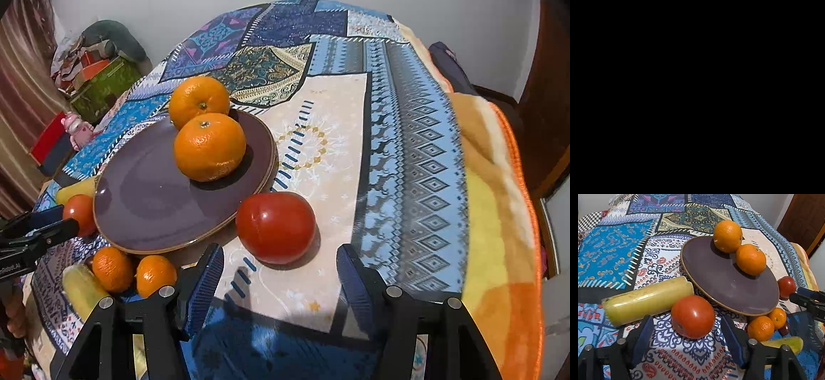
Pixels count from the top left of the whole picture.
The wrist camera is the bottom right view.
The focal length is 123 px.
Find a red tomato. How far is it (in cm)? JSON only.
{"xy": [693, 316], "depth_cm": 11.0}
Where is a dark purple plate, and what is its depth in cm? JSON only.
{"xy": [727, 286], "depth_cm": 18.5}
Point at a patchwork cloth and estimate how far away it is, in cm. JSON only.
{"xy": [607, 252], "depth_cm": 20.1}
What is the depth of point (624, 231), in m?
0.275
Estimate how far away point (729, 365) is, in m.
0.110
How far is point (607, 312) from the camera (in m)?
0.106
